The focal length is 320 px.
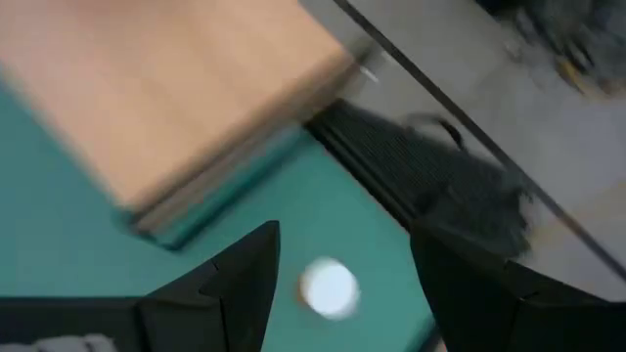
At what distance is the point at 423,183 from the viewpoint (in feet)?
1.224

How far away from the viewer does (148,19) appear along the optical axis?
21.5 centimetres

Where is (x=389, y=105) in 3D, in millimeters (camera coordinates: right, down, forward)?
(349, -333, 1459)

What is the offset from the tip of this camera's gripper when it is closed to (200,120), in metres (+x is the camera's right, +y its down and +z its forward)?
(-0.083, -0.054, 0.091)

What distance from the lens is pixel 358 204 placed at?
371 millimetres

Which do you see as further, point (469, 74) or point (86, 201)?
point (469, 74)

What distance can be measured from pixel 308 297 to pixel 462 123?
59.59 inches

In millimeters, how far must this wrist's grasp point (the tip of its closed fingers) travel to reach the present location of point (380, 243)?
267

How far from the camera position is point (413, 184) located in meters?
0.371

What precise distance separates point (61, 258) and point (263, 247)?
295 millimetres

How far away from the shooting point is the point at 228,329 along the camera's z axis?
0.199ft

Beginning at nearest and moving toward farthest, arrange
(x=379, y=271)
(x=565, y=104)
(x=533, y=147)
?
(x=379, y=271) < (x=533, y=147) < (x=565, y=104)

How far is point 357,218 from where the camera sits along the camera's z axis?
365mm

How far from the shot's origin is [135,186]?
0.178m

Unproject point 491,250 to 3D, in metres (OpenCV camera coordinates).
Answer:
(0.206, 0.085, 0.365)

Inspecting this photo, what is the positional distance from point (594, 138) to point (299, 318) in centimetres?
214.9

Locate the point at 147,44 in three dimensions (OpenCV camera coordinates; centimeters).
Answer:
(-11.1, -8.9, 20.9)

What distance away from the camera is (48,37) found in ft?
0.634

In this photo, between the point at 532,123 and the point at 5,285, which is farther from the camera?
the point at 532,123

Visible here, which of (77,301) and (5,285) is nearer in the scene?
(77,301)

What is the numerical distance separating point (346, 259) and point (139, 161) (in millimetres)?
235

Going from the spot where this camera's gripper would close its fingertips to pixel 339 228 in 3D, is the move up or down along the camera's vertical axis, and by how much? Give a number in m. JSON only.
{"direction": "down", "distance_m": 0.039}

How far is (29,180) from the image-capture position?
294 mm

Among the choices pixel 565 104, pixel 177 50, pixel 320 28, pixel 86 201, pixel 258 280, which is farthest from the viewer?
pixel 565 104

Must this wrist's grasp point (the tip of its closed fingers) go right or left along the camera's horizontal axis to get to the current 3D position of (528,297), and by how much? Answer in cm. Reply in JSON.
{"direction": "right", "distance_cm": 2.8}

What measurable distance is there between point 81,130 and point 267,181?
0.632 feet

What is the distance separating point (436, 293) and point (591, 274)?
6.128 ft
